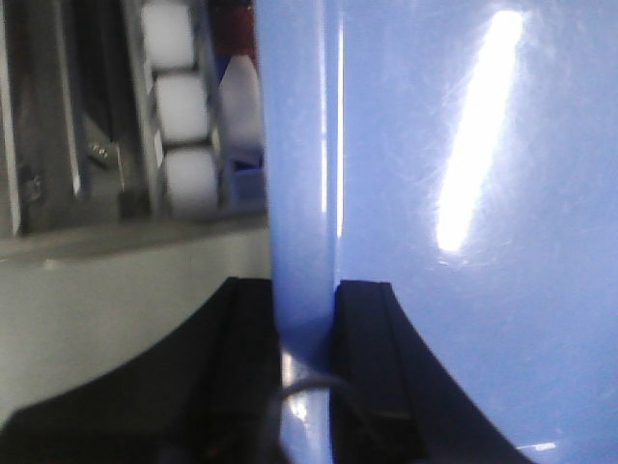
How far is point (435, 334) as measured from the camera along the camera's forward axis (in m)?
0.179

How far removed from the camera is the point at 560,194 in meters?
0.167

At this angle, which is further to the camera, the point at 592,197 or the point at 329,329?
the point at 592,197

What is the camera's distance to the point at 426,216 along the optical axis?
16.1 cm

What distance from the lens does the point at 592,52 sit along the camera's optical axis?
0.500ft

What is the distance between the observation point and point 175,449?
0.056 metres

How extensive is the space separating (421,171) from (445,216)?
0.019 m

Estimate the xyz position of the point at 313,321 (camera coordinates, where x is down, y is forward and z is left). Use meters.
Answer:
(0.023, 0.098, -0.003)

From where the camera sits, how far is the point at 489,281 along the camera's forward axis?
17.4 centimetres

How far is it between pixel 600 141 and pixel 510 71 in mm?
44

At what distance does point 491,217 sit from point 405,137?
0.141 feet

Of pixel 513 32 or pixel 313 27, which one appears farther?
pixel 513 32

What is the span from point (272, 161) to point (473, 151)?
8.5 centimetres

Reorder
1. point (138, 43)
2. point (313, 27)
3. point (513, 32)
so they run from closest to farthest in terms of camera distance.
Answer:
point (313, 27), point (513, 32), point (138, 43)

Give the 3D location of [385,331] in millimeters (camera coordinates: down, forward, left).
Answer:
(22, 88, -16)

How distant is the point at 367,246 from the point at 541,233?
63mm

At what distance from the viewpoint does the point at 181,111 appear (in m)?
0.237

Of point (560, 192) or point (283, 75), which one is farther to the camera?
point (560, 192)

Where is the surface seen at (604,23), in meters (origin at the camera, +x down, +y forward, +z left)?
(-0.059, 0.150, -0.096)

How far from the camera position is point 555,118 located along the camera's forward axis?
158 mm

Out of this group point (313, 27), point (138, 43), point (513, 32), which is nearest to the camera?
point (313, 27)

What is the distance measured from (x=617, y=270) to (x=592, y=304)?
0.053 feet

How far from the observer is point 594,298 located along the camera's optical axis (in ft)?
0.606
